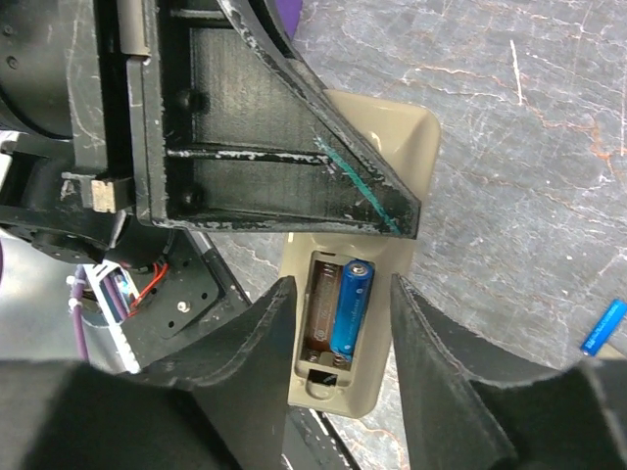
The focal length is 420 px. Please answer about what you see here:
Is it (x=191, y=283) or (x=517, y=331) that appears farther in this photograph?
(x=191, y=283)

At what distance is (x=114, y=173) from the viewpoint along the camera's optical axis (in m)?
0.13

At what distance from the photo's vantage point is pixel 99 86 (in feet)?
0.40

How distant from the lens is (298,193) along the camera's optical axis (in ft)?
0.46

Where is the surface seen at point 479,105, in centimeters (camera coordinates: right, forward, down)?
(14.7, 36.2, -11.4)

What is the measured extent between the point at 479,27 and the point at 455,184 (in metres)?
0.16

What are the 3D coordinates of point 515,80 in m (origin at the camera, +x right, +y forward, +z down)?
(0.177, 0.356, -0.135)

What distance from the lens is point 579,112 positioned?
328 mm

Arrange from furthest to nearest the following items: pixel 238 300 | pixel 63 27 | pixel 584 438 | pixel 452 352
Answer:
pixel 238 300 > pixel 63 27 > pixel 452 352 > pixel 584 438

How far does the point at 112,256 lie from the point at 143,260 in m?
0.03

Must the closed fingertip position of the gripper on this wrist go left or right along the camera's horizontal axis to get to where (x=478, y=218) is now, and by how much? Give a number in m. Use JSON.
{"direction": "right", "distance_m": 0.123}

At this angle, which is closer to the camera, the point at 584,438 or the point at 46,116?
the point at 584,438

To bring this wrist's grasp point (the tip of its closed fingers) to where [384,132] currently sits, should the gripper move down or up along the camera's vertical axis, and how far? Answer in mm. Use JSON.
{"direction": "up", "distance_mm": 51}

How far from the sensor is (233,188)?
0.14 metres

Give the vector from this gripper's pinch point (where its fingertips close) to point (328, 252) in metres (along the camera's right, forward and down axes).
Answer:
(-0.005, 0.004, -0.011)

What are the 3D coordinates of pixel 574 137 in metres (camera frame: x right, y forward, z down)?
(0.210, 0.323, -0.078)

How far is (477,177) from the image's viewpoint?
34.2cm

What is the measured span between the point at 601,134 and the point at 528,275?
12.9cm

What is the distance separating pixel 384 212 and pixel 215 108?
6.2 centimetres

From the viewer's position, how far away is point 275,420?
0.336ft

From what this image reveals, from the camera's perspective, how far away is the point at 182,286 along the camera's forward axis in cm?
40.2

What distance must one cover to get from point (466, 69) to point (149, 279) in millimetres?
356

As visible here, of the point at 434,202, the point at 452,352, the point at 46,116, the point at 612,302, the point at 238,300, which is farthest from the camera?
the point at 238,300

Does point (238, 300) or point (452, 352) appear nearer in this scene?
point (452, 352)

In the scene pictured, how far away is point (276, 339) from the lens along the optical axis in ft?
0.34

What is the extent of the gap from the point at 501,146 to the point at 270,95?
0.27 m

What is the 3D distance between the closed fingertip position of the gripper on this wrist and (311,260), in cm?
1.5
